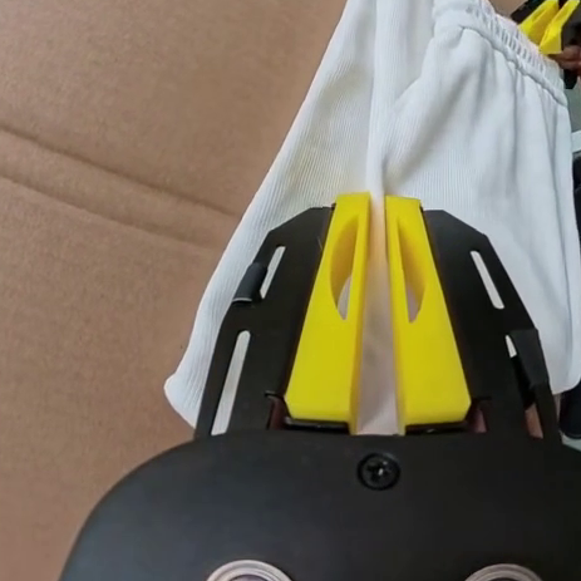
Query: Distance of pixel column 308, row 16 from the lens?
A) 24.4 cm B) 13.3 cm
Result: A
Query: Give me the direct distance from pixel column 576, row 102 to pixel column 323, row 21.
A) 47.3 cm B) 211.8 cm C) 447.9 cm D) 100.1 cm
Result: B
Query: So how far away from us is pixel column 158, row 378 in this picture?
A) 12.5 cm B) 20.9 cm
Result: B
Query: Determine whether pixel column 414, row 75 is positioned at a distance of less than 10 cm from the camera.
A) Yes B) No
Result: B
